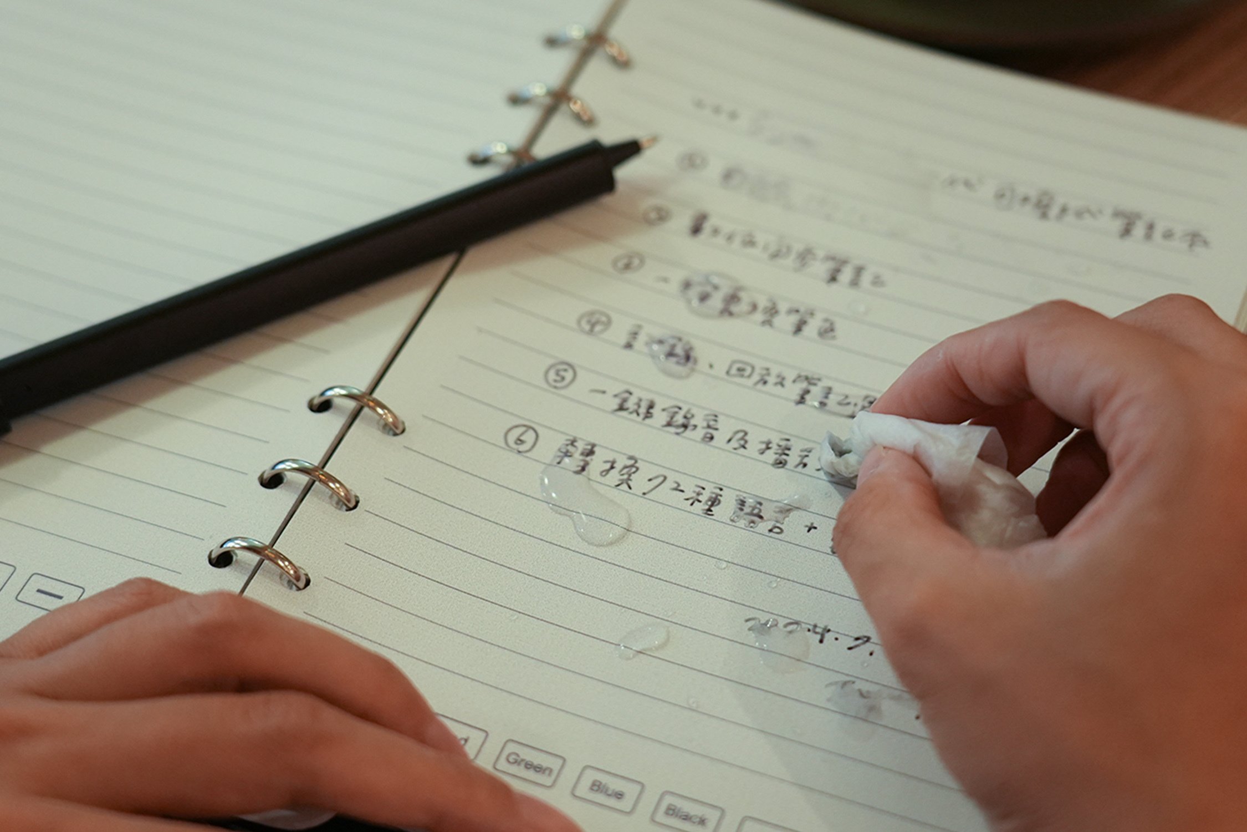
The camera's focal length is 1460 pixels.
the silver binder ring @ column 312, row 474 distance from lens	265mm.
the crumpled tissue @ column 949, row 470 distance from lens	246mm.
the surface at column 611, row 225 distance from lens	317mm.
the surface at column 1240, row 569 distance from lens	220mm.
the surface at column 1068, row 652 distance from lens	216mm.
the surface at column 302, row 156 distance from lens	321mm.
